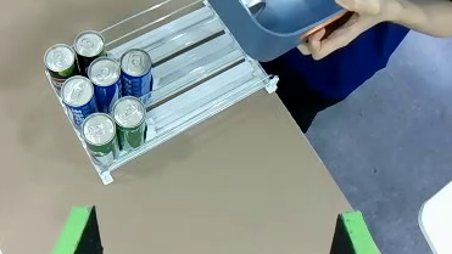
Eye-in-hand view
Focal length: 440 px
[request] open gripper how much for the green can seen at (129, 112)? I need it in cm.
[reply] about 4.6 cm
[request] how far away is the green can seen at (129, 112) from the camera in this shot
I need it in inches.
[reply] about 25.9 in
